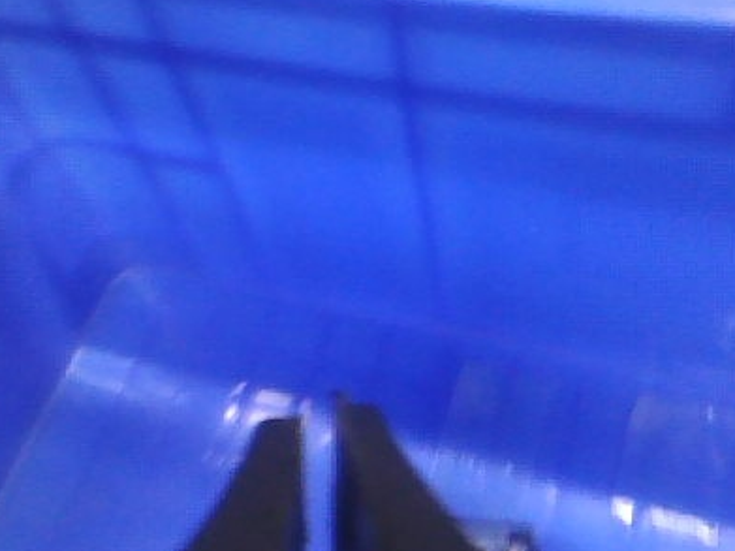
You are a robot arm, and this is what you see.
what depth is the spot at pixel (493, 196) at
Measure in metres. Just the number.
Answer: 0.221
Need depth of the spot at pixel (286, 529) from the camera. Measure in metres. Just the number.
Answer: 0.086
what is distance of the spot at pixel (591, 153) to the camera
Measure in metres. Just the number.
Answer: 0.196
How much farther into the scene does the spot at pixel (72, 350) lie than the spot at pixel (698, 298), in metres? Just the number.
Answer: 0.087
